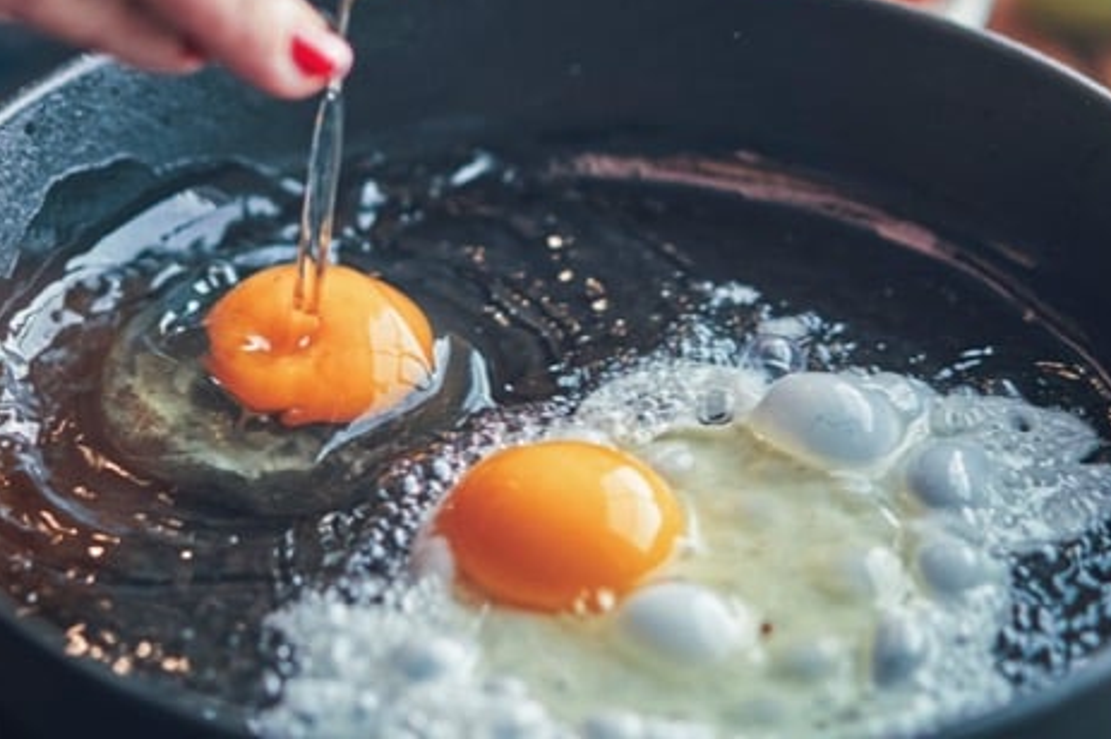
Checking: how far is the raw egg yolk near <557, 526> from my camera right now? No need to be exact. Around 62 cm
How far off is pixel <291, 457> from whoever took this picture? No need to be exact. Around 66 cm
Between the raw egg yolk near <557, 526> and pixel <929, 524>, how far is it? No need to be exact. Around 7 cm
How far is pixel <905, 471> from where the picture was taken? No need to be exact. Around 64 cm
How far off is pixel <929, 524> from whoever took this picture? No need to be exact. Around 63 cm
